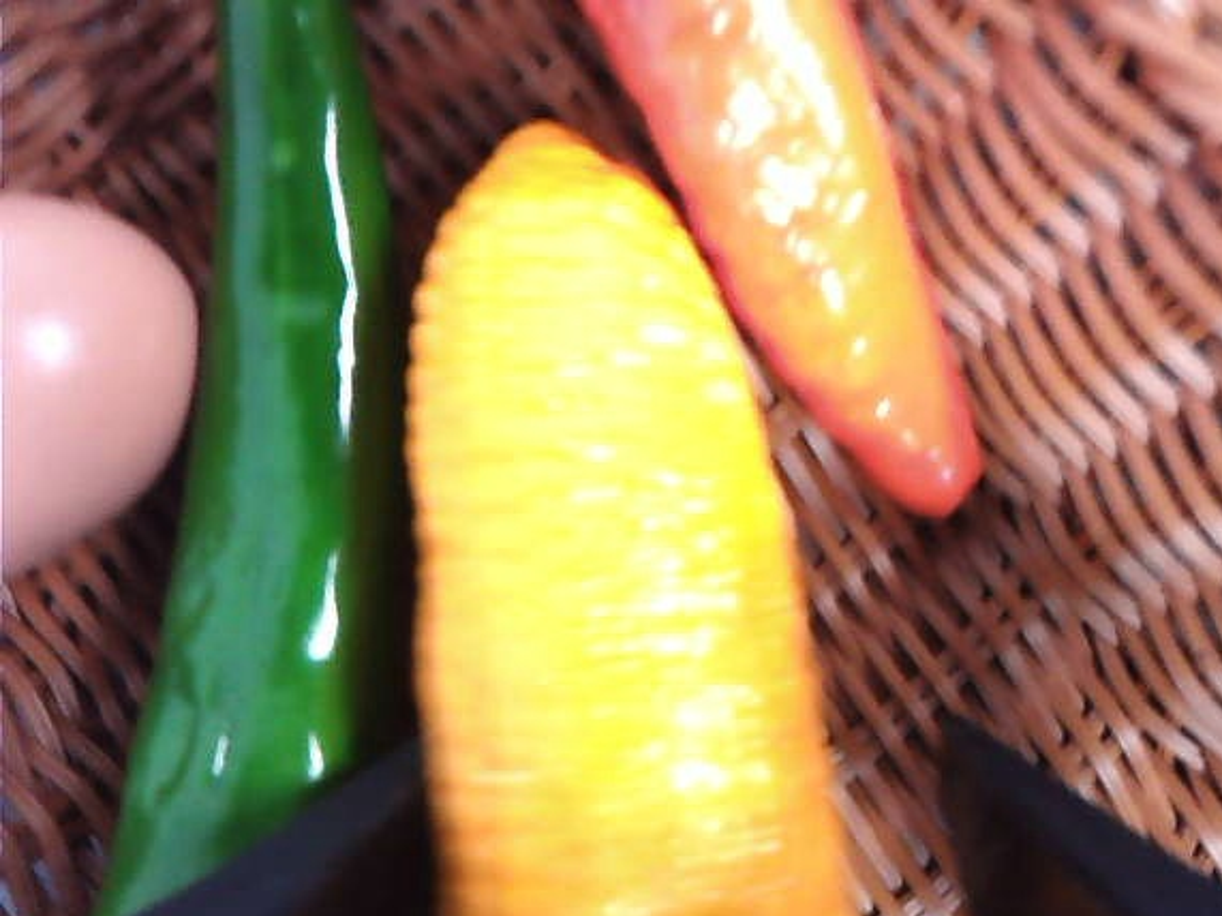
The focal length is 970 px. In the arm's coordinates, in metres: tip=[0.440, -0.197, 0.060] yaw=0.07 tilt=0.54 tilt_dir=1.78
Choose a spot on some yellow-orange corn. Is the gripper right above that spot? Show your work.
Yellow-orange corn: at (611, 645)
Where the gripper would land: (708, 748)
Error right in the picture ≈ -0.008 m
Error up in the picture ≈ 0.012 m
Picture right, in the arm's axes = (cos(yaw), sin(yaw)) = (cos(0.07), sin(0.07)) = (0.998, 0.070)
Picture up, in the arm's axes = (-sin(yaw), cos(yaw)) = (-0.070, 0.998)
Move = error right × picture right + error up × picture up = -0.008 × (0.998, 0.070) + 0.012 × (-0.070, 0.998) = (-0.009, 0.011) m
Target = tip + move = (0.440, -0.197) + (-0.009, 0.011) = (0.431, -0.186) m
Length of the move = √((-0.009)² + 0.011²) = 0.014 m
Lined up (within 0.02 m)? 0.014 < 0.02, so yes
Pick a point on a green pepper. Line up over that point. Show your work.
Green pepper: at (268, 474)
Where the gripper would land: (708, 748)
Error right in the picture ≈ -0.053 m
Error up in the picture ≈ 0.034 m
Picture right, in the arm's axes = (cos(yaw), sin(yaw)) = (cos(0.07), sin(0.07)) = (0.998, 0.070)
Picture up, in the arm's axes = (-sin(yaw), cos(yaw)) = (-0.070, 0.998)
Move = error right × picture right + error up × picture up = -0.053 × (0.998, 0.070) + 0.034 × (-0.070, 0.998) = (-0.055, 0.030) m
Target = tip + move = (0.440, -0.197) + (-0.055, 0.030) = (0.385, -0.167) m
Length of the move = √((-0.055)² + 0.030²) = 0.063 m
Lined up already (within 0.02 m)? 0.063 ≥ 0.02, so no
